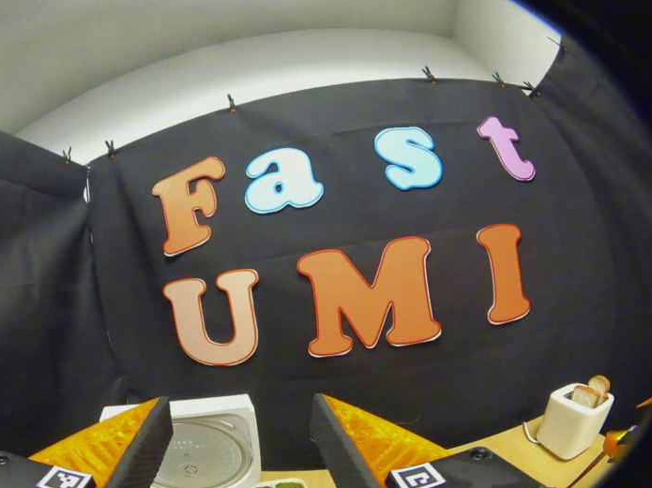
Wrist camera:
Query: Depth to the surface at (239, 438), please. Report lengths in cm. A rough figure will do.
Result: Around 34 centimeters.
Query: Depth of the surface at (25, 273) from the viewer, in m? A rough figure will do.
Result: Depth: 0.53 meters.
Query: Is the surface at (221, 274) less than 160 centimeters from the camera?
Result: Yes
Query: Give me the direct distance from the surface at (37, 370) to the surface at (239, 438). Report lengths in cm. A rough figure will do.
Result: Straight line: 67 centimeters.
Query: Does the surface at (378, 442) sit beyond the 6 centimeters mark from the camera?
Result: Yes
